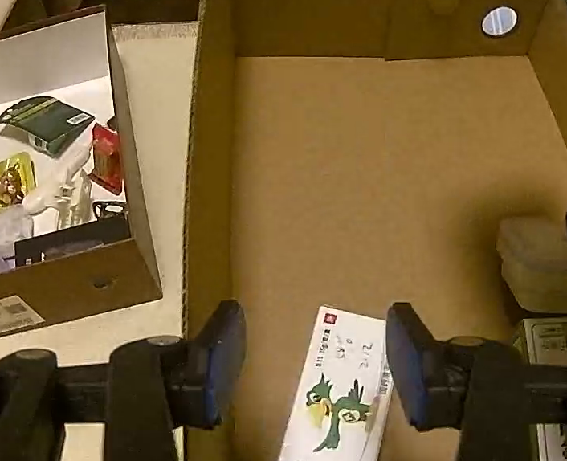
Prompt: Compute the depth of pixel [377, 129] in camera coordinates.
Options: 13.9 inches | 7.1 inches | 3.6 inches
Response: 13.9 inches

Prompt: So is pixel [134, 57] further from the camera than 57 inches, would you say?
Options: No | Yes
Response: No

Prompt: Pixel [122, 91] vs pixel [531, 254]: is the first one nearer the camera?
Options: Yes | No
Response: No

